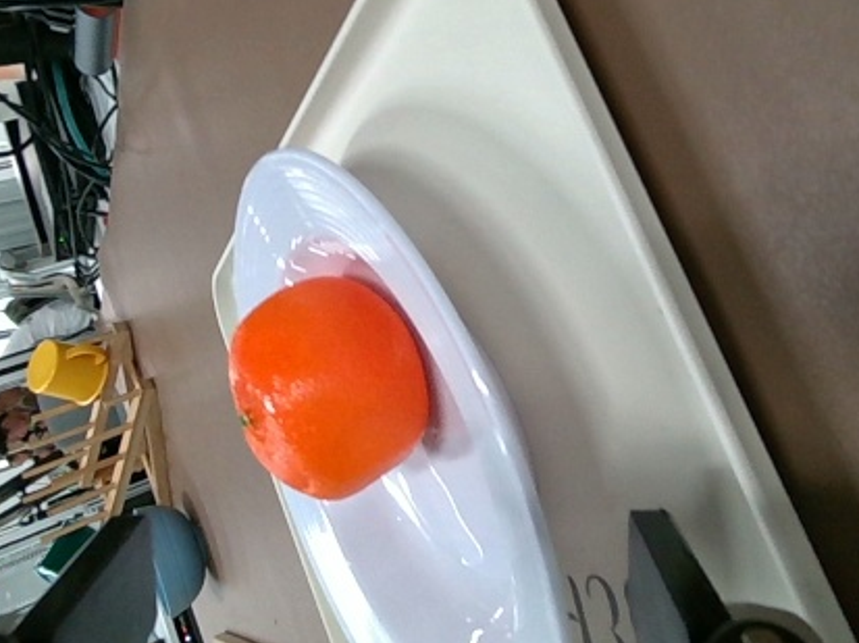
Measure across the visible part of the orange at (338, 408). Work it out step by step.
Actual size ≈ 7.0 cm
Endpoints: (290, 288), (368, 483)
Apparent size = √((368 - 290)² + (483 - 288)²) = 210 px
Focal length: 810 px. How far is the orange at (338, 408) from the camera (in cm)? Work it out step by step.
Distance from the camera = focal length × actual size / apparent size = 810 × 7.0 / 210 = 27.0 cm
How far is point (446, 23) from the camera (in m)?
0.22
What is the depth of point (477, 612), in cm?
28.3
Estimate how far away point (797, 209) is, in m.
0.15
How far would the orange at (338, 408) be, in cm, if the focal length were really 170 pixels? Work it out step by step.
Distance from the camera = focal length × actual size / apparent size = 170 × 7.0 / 210 = 5.7 cm
